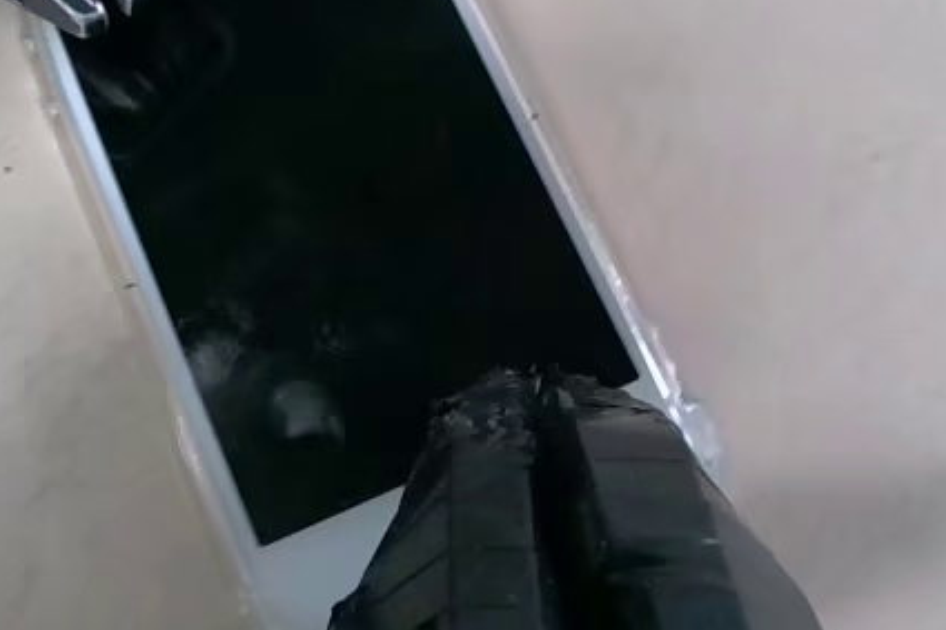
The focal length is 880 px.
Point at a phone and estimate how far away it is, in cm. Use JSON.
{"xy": [346, 223], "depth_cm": 10.6}
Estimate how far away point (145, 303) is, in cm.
10.3
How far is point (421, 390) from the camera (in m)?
0.102
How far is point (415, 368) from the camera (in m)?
0.102
